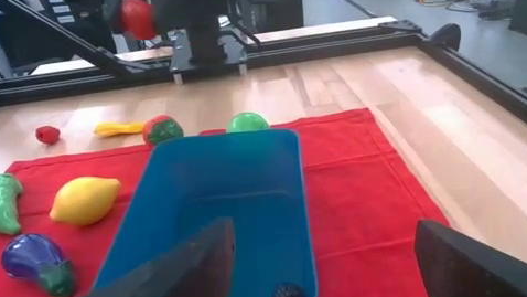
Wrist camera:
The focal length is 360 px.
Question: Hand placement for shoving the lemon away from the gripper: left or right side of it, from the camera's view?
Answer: right

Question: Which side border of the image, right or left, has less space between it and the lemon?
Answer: left

